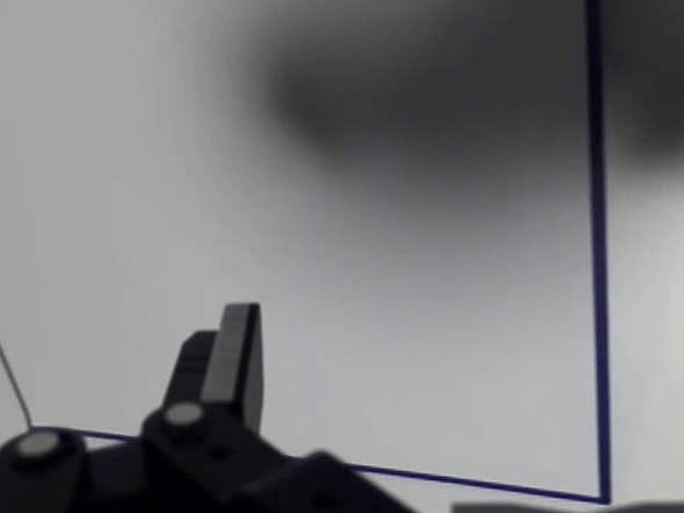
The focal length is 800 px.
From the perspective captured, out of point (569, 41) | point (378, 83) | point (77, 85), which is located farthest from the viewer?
point (77, 85)

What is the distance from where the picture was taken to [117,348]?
0.305 m

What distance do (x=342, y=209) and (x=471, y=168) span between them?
0.044 m

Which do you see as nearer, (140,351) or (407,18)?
(407,18)

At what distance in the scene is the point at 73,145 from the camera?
0.925 feet

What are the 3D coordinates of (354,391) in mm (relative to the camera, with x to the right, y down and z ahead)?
(4, 46, 276)

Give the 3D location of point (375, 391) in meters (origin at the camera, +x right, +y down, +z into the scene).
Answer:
(0.011, 0.046, 0.273)

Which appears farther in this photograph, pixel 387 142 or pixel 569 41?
pixel 387 142

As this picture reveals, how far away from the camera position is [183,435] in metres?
0.111

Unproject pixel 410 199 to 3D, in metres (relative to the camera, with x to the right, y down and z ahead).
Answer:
(0.021, -0.018, 0.246)

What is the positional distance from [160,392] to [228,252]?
6.9 cm

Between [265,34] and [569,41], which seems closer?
[569,41]

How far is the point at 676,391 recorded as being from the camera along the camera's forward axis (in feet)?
0.789

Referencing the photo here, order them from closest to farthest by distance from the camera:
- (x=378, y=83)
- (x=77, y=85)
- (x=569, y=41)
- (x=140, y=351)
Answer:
(x=569, y=41) → (x=378, y=83) → (x=77, y=85) → (x=140, y=351)

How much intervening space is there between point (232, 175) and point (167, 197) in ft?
0.091

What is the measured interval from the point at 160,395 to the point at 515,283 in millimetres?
145

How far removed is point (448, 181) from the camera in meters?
0.240

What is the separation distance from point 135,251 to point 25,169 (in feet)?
0.173

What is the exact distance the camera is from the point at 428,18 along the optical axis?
22.6cm

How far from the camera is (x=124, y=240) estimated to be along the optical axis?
288 mm

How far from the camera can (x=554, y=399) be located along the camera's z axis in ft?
0.830

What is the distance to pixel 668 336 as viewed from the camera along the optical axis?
0.236m

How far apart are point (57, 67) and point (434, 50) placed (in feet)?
0.436
